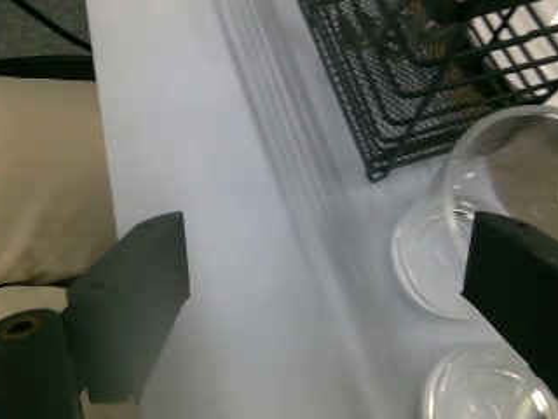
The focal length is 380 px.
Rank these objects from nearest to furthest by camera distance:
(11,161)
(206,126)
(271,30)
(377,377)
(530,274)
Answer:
(530,274)
(377,377)
(206,126)
(271,30)
(11,161)

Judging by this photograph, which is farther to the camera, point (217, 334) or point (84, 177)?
point (84, 177)

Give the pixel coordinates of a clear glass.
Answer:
[534, 210]

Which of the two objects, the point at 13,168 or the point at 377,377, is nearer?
the point at 377,377

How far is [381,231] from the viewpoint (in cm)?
20.3

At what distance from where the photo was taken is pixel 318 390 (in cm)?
18.0

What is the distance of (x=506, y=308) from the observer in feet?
0.275

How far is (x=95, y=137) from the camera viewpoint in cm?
31.5

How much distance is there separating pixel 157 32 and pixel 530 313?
25.6 centimetres

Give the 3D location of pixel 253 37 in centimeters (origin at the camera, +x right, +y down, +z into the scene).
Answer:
(-1.6, -11.2, 24.6)

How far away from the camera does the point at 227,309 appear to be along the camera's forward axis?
0.633ft

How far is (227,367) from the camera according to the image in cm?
18.4

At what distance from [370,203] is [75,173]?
23.9cm

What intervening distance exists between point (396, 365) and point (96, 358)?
0.504ft

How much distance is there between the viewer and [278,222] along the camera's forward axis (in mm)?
207

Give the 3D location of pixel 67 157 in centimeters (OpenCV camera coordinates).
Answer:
(-17.0, -4.1, 30.8)

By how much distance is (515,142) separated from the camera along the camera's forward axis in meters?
0.165

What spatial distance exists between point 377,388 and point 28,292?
291 mm
